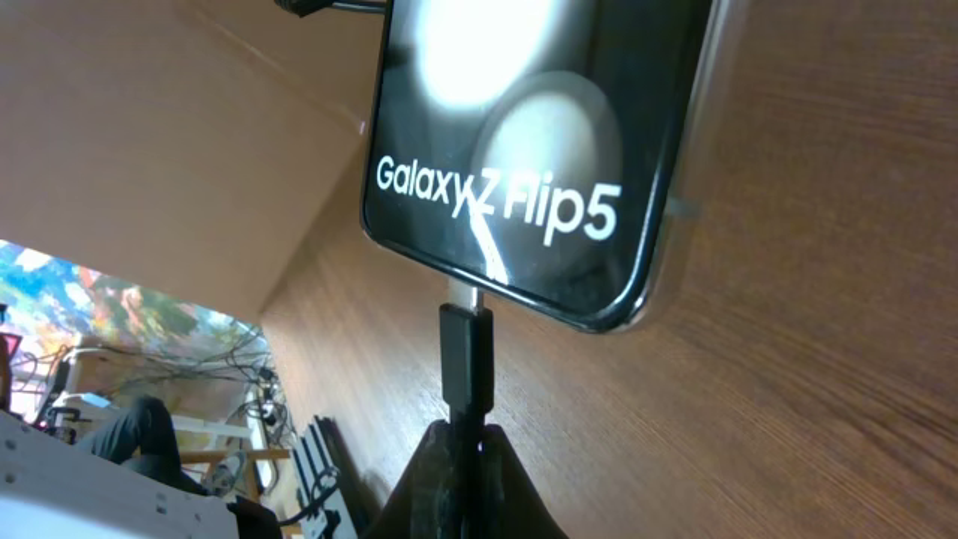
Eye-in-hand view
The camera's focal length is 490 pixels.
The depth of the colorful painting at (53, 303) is 75.9 inches.
